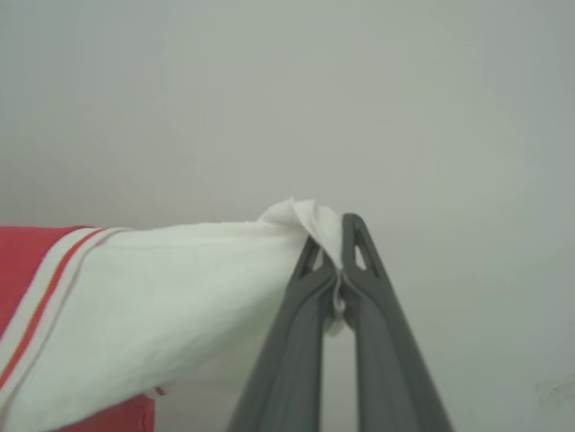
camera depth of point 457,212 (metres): 0.36
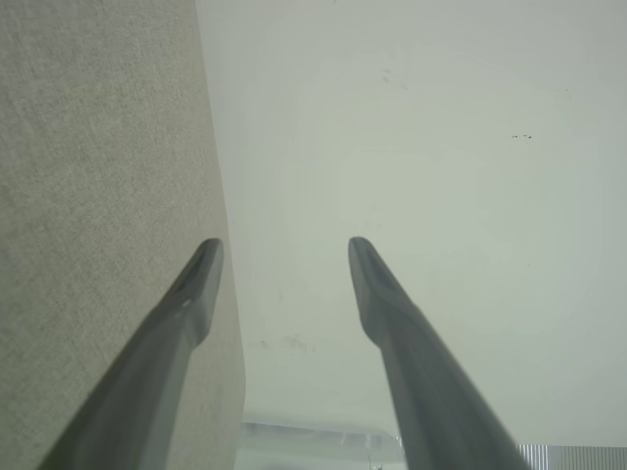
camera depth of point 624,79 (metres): 0.54
